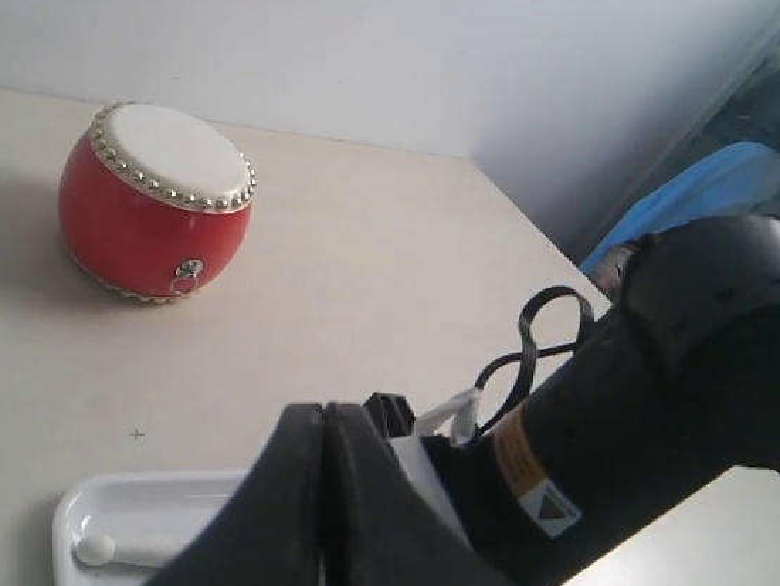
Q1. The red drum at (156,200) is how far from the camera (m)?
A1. Roughly 0.459 meters.

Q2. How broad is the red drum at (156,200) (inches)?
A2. Best guess: 5.3 inches.

